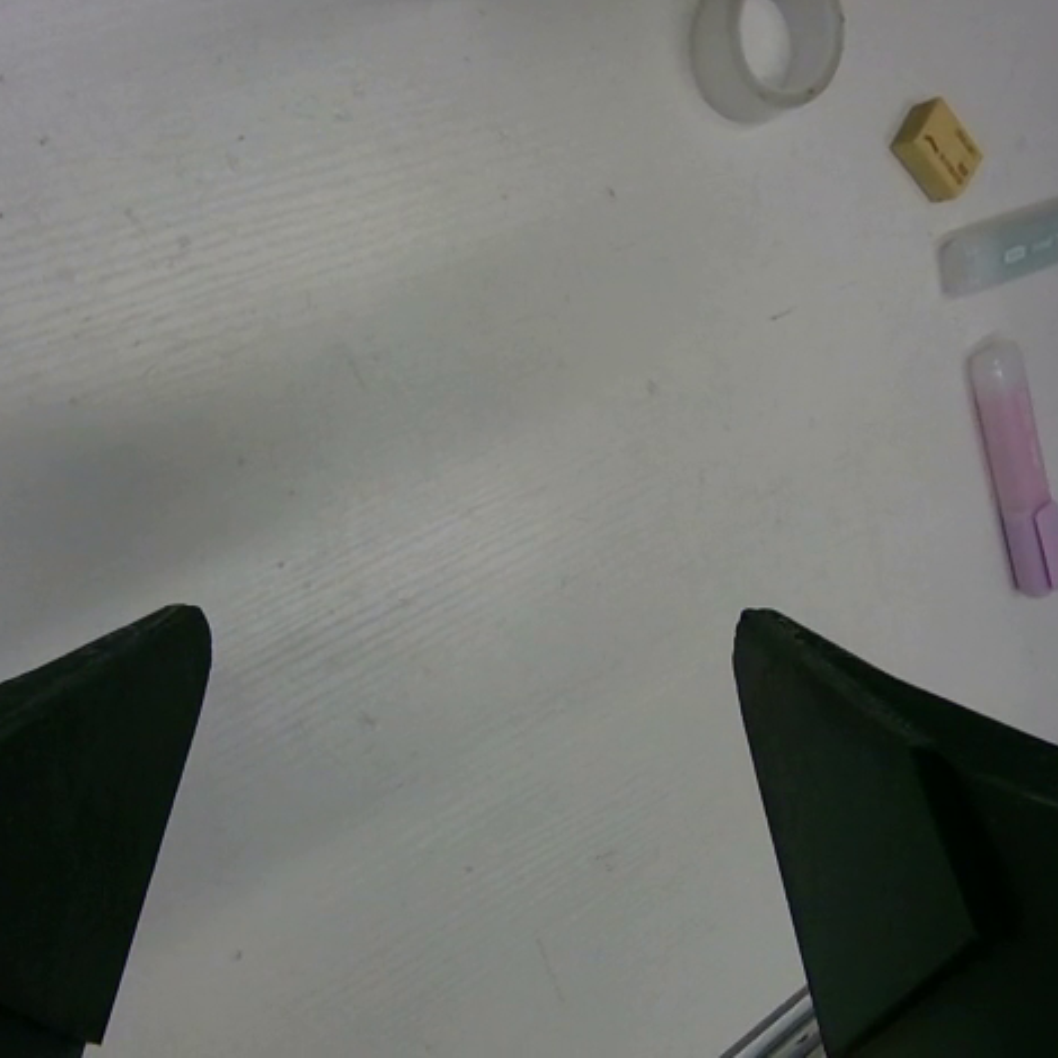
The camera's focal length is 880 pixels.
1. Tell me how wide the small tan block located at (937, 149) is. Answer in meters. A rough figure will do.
0.04
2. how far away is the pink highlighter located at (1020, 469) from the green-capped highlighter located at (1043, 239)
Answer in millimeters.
95
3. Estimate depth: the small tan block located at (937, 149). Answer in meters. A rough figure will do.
0.33
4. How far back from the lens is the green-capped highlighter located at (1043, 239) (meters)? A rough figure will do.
0.36
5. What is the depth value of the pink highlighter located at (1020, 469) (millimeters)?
374
